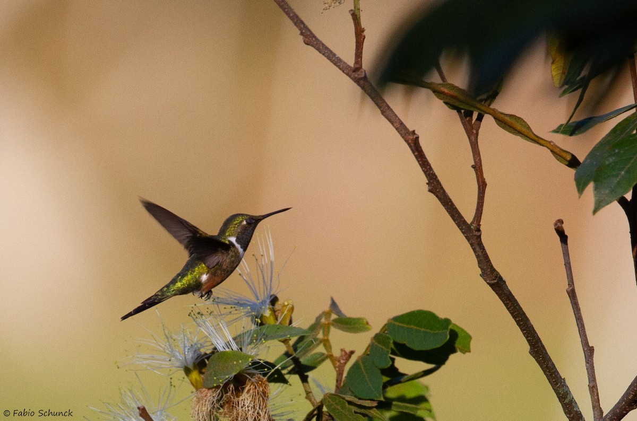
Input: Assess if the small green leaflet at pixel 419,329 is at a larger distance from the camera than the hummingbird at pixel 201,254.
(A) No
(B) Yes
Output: (A)
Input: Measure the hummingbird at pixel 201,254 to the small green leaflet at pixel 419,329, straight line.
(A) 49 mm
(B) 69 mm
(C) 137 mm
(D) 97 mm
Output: (D)
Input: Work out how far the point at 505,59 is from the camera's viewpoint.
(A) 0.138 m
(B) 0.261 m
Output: (B)
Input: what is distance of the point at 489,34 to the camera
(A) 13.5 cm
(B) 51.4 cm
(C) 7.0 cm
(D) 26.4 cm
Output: (D)
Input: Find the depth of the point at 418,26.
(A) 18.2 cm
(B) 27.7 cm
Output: (B)
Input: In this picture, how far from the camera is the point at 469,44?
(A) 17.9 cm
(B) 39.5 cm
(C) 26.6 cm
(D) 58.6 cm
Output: (C)
